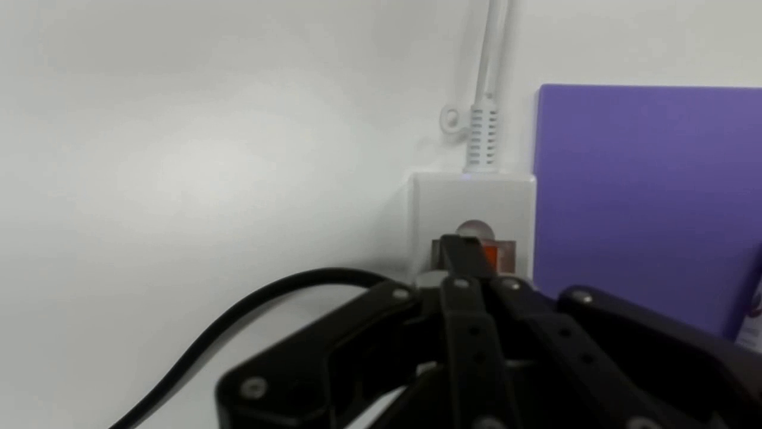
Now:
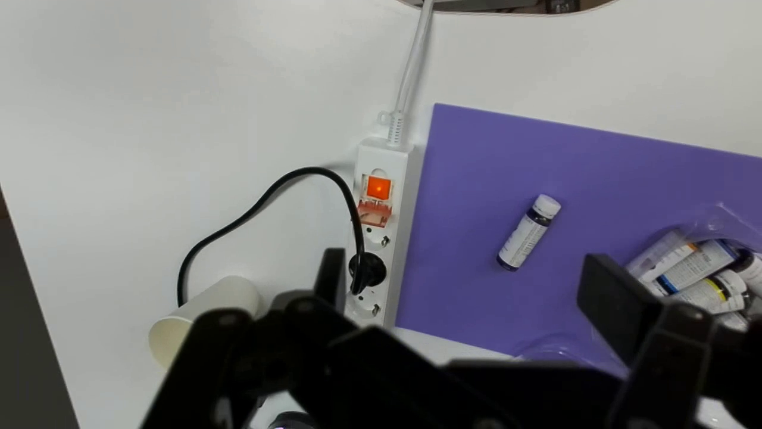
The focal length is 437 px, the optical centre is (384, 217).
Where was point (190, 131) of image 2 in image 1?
[4, 234]
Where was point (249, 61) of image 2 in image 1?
[143, 60]
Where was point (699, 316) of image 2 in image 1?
on the gripper
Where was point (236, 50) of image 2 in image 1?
[113, 40]
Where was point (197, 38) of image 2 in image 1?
[22, 26]
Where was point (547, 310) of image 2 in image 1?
out of view
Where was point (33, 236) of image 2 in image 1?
out of view
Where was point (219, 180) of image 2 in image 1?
[77, 336]
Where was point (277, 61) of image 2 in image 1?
[206, 50]
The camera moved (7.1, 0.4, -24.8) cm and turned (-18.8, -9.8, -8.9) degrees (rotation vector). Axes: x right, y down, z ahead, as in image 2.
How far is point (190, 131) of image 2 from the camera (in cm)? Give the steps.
Match in image 1: (4, 234)
Lens distortion: small
Without the rotation = (4, 234) rotated by (18.8, 9.8, 8.9) degrees = (114, 43)
Shift in y = 43 - 131 = -88 px
Pixels from centre = 43 - 217 = -174 px
Depth = (focal length · move down - pixels from centre · move ahead) / shift = (437 · 0.4 - (-174) · (-24.8)) / (-88) = (174.8 - 4315.2) / (-88) = -4140.4 / (-88) = 47.0 cm
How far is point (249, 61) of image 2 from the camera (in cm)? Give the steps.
Match in image 1: (143, 60)
Lens distortion: small
Without the rotation = (143, 60) rotated by (18.8, 9.8, 8.9) degrees = (236, -146)
Shift in y = -146 - 61 = -207 px
Pixels from centre = -146 - 217 = -363 px
Depth = (focal length · move down - pixels from centre · move ahead) / shift = (437 · 0.4 - (-363) · (-24.8)) / (-207) = (174.8 - 9002.4) / (-207) = -8827.6 / (-207) = 42.6 cm
